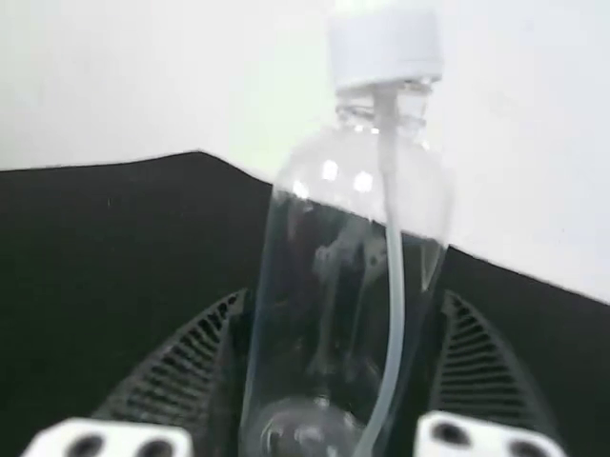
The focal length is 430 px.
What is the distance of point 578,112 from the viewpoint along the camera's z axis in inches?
10.93

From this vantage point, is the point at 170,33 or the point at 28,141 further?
the point at 28,141

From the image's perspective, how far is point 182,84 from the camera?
0.48 metres

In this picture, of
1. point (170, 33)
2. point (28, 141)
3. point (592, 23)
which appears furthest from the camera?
point (28, 141)

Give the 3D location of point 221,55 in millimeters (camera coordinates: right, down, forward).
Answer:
(-79, -170, 441)

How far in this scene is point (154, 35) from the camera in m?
0.49

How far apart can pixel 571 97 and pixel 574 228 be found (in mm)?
86

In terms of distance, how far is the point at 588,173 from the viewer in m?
0.28

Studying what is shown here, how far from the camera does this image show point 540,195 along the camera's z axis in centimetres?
30.0

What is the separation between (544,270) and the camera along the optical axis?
0.994 ft

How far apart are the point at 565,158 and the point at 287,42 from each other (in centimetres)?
24.6

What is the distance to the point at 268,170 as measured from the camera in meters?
0.43

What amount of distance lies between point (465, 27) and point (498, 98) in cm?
5.5

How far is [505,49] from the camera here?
29.2 centimetres

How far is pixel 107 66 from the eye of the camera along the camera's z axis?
55.1 centimetres

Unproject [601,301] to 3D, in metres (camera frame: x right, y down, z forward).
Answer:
(0.186, 0.048, 0.266)

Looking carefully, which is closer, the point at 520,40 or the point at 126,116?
the point at 520,40

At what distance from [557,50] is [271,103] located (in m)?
0.24

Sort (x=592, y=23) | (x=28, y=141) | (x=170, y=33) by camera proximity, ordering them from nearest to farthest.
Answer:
1. (x=592, y=23)
2. (x=170, y=33)
3. (x=28, y=141)

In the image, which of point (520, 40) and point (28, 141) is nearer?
point (520, 40)

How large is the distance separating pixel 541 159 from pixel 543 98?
40 mm

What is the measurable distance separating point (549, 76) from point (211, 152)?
32.5 centimetres

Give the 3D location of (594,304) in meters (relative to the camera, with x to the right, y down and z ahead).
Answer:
(0.178, 0.049, 0.261)
